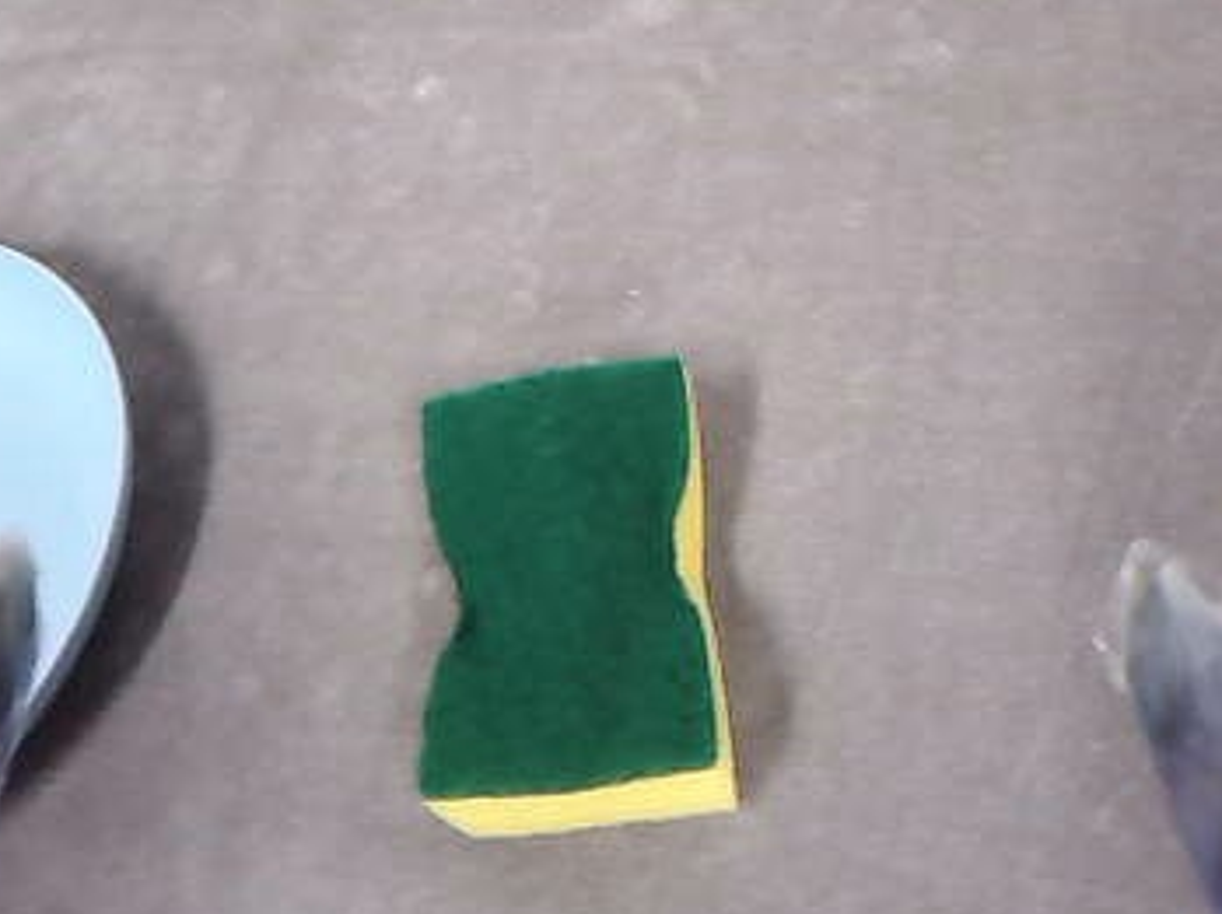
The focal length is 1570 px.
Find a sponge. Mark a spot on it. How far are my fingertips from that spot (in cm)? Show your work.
Where the fingertips would meet: at (586, 590), depth ~ 13.4 cm
Sponge: at (579, 712), depth ~ 33.6 cm
Forward = object depth - fingertip depth = 33.6 - 13.4 = 20.2 cm
Right of the fingertips ~ -0.2 cm
Down from the fingertips ~ 6.5 cm
Straight-line distance = sqrt(forward**2 + right**2 + down**2) = sqrt(20.2**2 + (-0.2)**2 + 6.5**2) = 21.2 cm
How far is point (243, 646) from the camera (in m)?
0.40
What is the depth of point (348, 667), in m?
0.39
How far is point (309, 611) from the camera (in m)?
0.40
